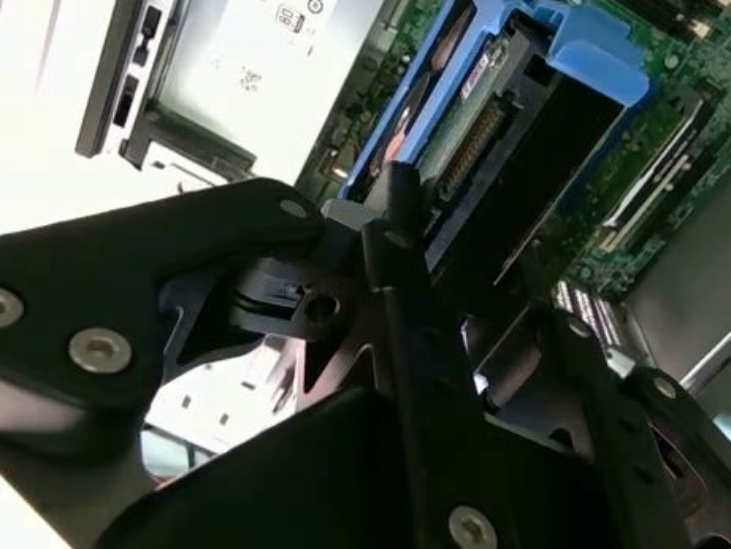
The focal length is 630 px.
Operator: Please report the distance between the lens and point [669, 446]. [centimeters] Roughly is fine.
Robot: 11 cm
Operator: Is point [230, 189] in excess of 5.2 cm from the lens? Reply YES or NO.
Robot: YES
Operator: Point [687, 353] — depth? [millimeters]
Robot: 355 mm
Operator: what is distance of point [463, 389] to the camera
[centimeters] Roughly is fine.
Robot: 9 cm
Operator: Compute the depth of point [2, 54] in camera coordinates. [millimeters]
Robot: 475 mm
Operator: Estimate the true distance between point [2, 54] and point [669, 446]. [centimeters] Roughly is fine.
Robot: 53 cm
